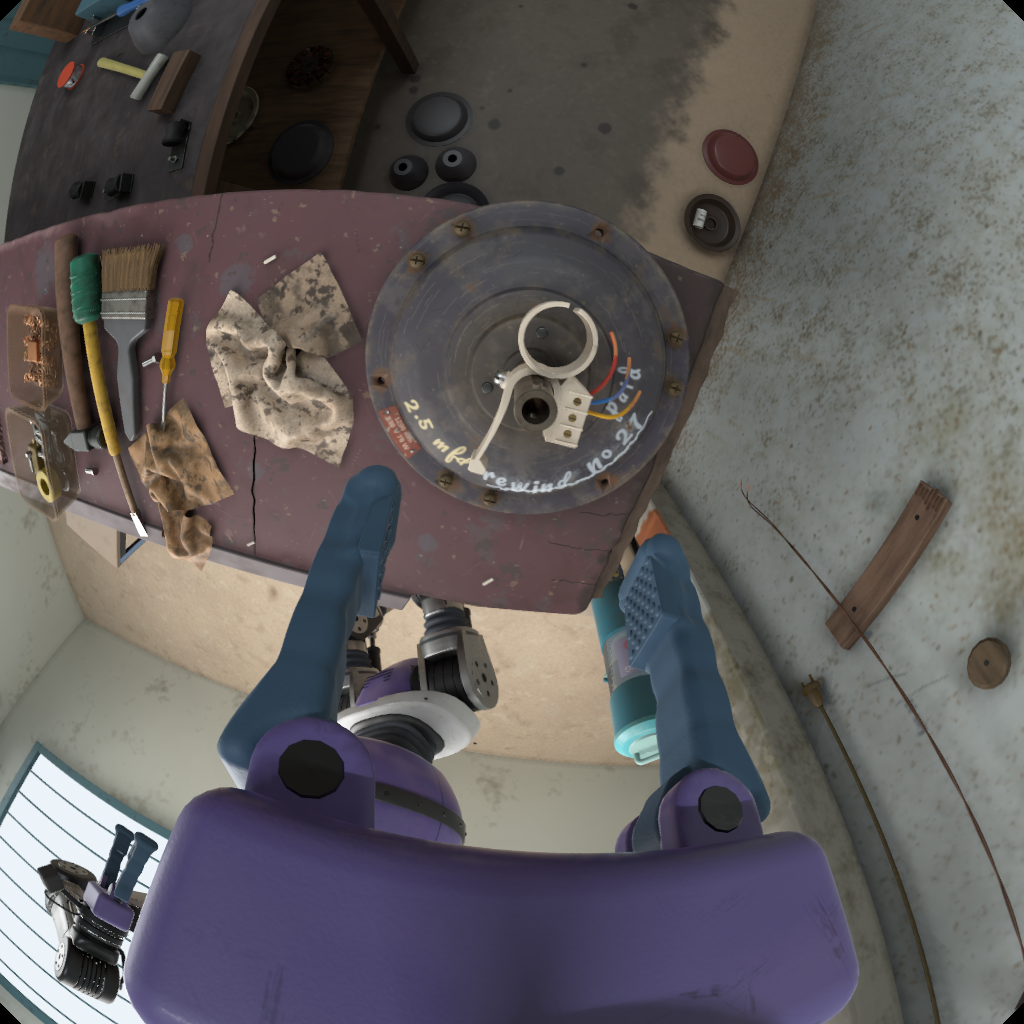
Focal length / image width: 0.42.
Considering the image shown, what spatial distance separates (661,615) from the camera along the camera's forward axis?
0.102 metres

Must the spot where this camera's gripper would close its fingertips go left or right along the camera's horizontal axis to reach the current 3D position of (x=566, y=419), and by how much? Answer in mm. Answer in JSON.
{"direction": "right", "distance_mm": 23}

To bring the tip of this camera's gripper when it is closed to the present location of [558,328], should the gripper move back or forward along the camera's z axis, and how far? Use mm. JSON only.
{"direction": "forward", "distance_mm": 80}

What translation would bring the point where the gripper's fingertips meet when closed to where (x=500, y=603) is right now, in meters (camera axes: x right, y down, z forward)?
(-0.013, 0.078, 0.266)

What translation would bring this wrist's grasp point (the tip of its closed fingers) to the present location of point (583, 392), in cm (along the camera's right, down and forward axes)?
(3.0, -6.3, 4.9)

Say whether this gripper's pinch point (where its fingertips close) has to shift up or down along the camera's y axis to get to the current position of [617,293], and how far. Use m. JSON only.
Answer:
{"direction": "up", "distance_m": 0.134}

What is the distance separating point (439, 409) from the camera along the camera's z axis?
250 millimetres

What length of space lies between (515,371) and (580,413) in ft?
0.115

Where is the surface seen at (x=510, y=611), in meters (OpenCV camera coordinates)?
(-0.005, 0.363, 1.532)

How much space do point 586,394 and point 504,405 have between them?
0.037 metres

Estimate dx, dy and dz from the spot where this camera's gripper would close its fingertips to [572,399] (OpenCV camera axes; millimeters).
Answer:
(25, -60, 51)

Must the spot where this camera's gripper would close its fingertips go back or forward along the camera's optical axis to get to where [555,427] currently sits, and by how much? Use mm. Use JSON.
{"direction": "forward", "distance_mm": 58}

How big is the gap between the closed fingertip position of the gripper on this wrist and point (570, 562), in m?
0.250

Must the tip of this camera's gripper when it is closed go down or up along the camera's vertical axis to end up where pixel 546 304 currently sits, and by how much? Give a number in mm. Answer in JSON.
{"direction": "up", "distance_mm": 95}

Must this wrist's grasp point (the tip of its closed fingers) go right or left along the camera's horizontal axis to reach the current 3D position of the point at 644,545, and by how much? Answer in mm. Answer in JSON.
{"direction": "right", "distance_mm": 40}

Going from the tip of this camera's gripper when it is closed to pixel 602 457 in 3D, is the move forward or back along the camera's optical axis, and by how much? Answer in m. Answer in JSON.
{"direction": "forward", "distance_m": 0.132}

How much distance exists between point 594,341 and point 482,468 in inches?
3.10

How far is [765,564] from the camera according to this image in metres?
0.611

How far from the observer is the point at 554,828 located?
172.6cm

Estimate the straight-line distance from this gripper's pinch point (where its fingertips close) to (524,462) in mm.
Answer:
136
